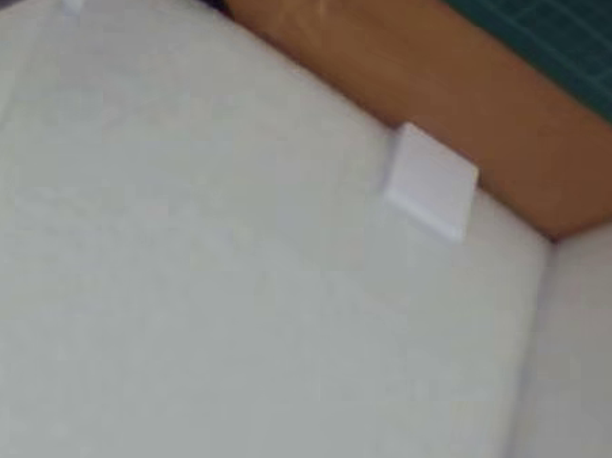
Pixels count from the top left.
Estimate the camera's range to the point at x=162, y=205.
67.4 cm, roughly.

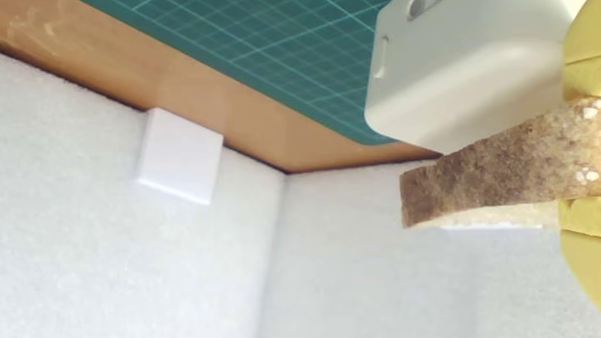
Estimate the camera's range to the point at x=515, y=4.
23.2 cm, roughly.

